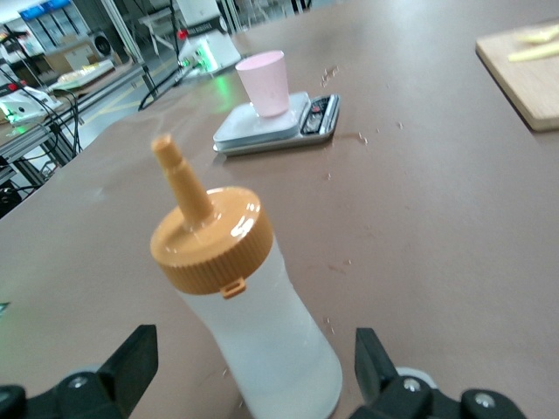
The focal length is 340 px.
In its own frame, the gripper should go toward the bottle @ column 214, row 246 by one centimetre to the left and five centimetres up.
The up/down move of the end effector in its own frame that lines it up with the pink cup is twenty-two centimetres up.
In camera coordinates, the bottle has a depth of thirteen centimetres.
